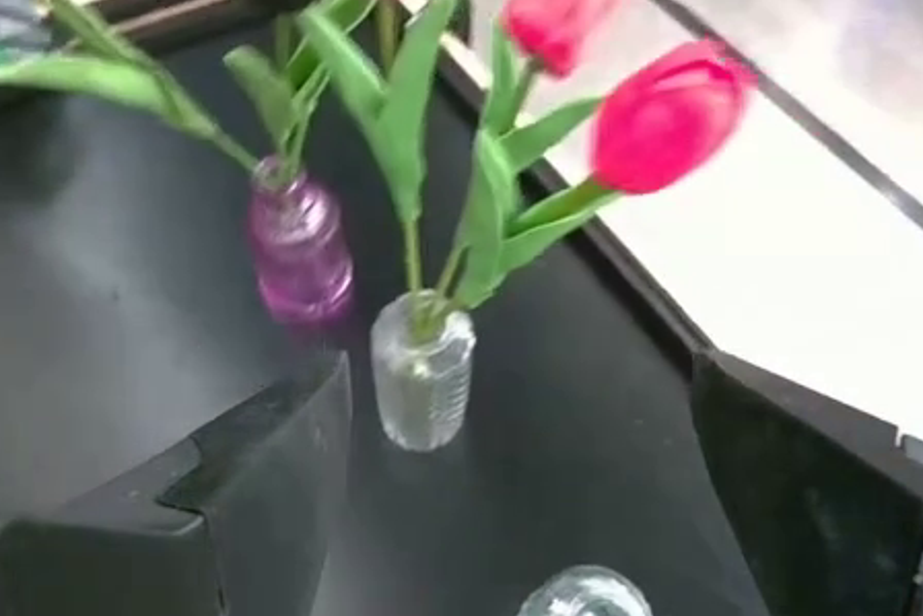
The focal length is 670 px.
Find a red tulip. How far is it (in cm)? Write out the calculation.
Pixel: (670, 112)
Opposite edges: (592, 175), (740, 64)
Apparent size = √((740 - 592)² + (175 - 64)²) = 185 px
Physical size ≈ 4.7 cm
Distance from the camera = focal length · physical size / apparent size = 670 · 4.7 / 185 = 17.0 cm
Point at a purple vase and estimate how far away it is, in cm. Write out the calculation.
Pixel: (293, 219)
Opposite edges: (251, 250), (342, 233)
Apparent size = √((342 - 251)² + (250 - 233)²) = 93 px
Physical size ≈ 5.7 cm
Distance from the camera = focal length · physical size / apparent size = 670 · 5.7 / 93 = 41.1 cm
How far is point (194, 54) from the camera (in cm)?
61.2
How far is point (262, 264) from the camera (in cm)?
42.8
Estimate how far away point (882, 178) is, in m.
1.79
